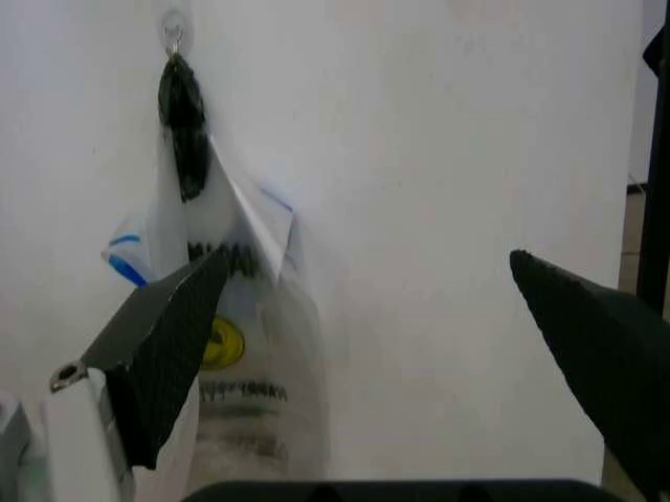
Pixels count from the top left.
Q: How far is the surface at (243, 438) from me, looking through this camera in centimetres? Tell me briefly.
A: Maybe 47.3 cm.
Q: Camera-to-surface at (321, 246) range in centimetres? Tell me briefly.
A: 42.0 cm from the camera.
Q: In this picture, how far from the camera is the surface at (152, 258) in centimetres? Answer in a sentence.
A: The camera is 31.2 cm from the surface at (152, 258).
Q: Determine whether the surface at (254, 396) is positioned farther from the camera than the surface at (348, 93).
A: yes
Q: Judging from the image, how far is the surface at (254, 396) from the surface at (429, 313) in centimetres? Tell me briefly.
A: Around 24.6 cm, point to point.
Q: What distance is the surface at (429, 313) from the camera at in centimetres? Tell me briefly.
A: Depth: 42.9 cm.
Q: From where this photo was taken, how far away is the surface at (354, 245) in centimetres? Tell me briefly.
A: Close to 41.7 cm.
